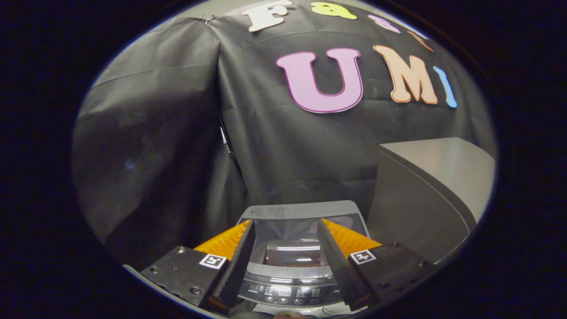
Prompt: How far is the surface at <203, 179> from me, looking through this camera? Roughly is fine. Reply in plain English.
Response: The depth of the surface at <203, 179> is 299 mm.

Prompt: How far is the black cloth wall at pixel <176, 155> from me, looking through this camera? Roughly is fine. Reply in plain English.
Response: The depth of the black cloth wall at pixel <176, 155> is 250 mm.

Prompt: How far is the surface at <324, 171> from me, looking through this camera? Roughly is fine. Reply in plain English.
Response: The depth of the surface at <324, 171> is 330 mm.

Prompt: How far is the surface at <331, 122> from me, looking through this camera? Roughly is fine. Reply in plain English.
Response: The depth of the surface at <331, 122> is 286 mm.

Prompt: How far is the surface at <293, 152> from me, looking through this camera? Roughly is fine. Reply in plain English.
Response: The depth of the surface at <293, 152> is 323 mm.

